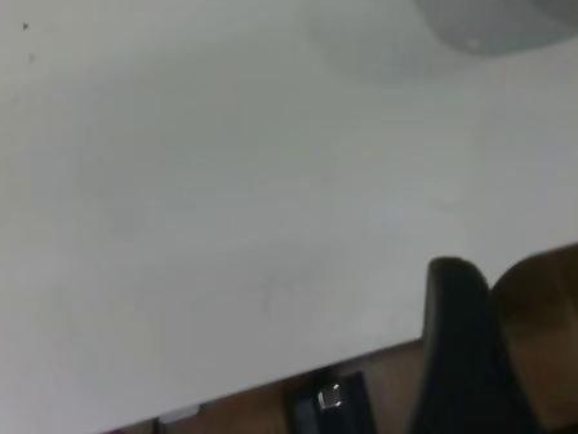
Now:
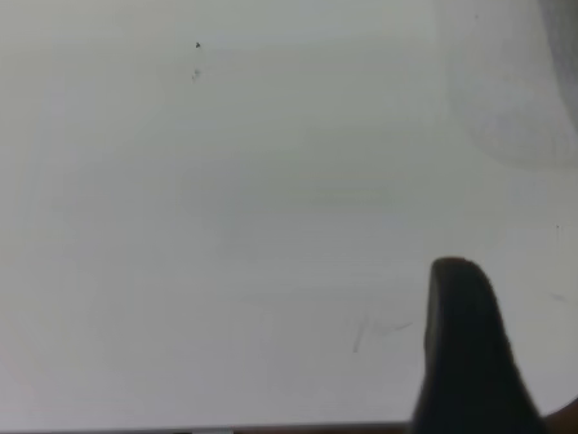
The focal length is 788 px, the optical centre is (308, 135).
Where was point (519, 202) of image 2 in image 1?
[392, 121]
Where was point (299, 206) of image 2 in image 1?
[176, 177]
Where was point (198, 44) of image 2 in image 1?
[24, 25]
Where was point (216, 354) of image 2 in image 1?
[125, 350]
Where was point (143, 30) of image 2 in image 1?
out of view
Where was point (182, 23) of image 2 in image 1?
[1, 4]
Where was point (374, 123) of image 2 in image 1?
[234, 71]
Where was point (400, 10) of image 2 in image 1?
out of view
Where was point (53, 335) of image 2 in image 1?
out of view
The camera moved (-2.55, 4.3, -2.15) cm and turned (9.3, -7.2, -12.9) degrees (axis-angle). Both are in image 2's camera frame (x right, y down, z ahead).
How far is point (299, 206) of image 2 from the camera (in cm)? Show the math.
In image 1: (176, 177)
Lens distortion: small
With the camera's turn undone = (176, 177) rotated by (-9.3, 7.2, 12.9) degrees = (254, 285)
Disparity in y = 285 - 206 = 79 px
Pixels from centre = 285 - 135 = 150 px
Depth = (focal length * move down - pixels from centre * move ahead) / disparity = (788 * 4.3 - 150 * (-2.15)) / 79 = (3388.4 - (-322.5)) / 79 = 3710.9 / 79 = 47.0 cm
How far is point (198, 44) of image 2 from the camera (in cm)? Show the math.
In image 1: (24, 25)
Lens distortion: small
With the camera's turn undone = (24, 25) rotated by (-9.3, 7.2, 12.9) degrees = (150, 108)
Disparity in y = 108 - 44 = 64 px
Pixels from centre = 108 - 135 = -27 px
Depth = (focal length * move down - pixels from centre * move ahead) / disparity = (788 * 4.3 - (-27) * (-2.15)) / 64 = (3388.4 - 58.05) / 64 = 3330.35 / 64 = 52.0 cm
